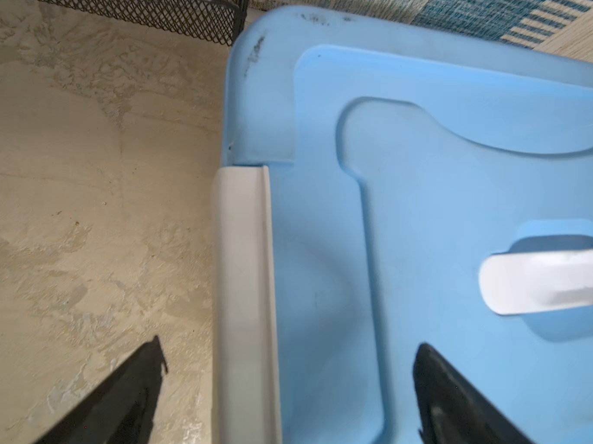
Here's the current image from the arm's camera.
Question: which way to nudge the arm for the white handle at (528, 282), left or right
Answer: right

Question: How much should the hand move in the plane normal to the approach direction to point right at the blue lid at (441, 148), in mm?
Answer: 75 millimetres to the right, then 44 millimetres up

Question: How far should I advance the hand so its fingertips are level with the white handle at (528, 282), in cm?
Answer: 3.9 centimetres

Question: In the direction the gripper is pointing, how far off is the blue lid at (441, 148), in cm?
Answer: 7.1 centimetres

